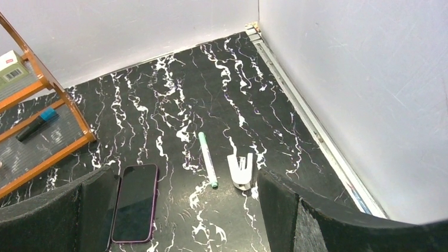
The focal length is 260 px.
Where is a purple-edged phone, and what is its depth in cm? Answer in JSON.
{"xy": [135, 210], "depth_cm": 45.4}
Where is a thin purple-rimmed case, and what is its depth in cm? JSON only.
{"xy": [154, 201], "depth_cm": 45.9}
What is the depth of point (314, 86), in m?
0.493
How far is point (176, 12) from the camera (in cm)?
66.2
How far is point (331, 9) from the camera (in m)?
0.385
